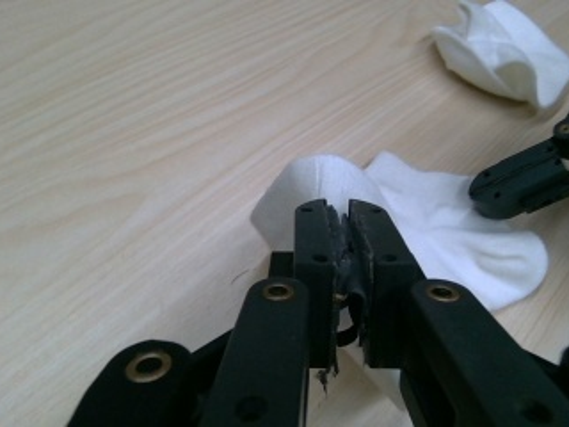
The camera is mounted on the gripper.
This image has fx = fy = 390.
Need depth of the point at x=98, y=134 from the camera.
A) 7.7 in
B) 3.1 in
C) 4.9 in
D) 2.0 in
A) 7.7 in

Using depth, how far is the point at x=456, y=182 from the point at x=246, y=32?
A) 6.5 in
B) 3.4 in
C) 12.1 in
A) 6.5 in

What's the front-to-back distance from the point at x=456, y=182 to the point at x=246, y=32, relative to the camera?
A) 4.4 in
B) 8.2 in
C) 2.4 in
C) 2.4 in

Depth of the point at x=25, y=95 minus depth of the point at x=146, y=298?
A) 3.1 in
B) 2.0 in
B) 2.0 in

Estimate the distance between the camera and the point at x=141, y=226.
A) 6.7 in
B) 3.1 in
A) 6.7 in

